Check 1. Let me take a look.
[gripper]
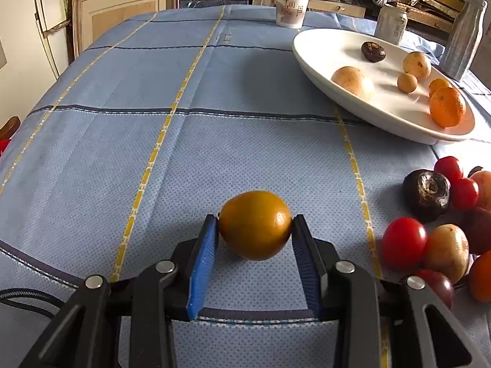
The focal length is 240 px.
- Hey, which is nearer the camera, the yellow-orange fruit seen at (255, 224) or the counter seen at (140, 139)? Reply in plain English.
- The yellow-orange fruit is closer.
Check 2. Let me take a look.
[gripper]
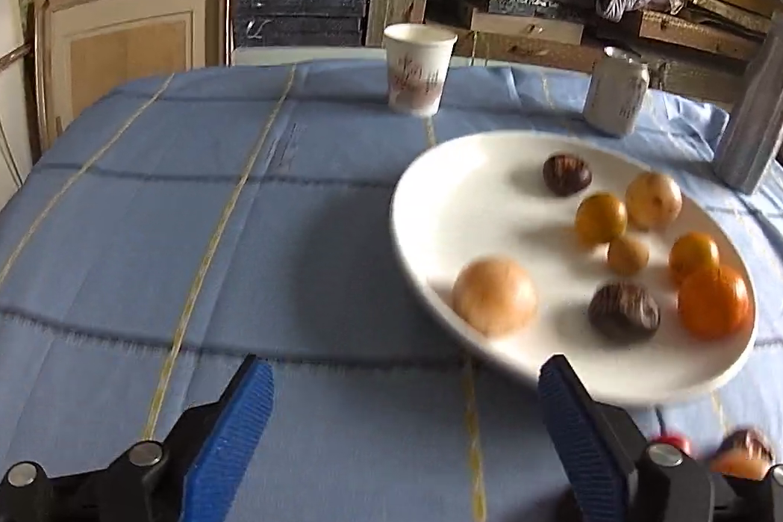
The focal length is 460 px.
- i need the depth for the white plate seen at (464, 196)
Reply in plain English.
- The depth is 32.9 centimeters.
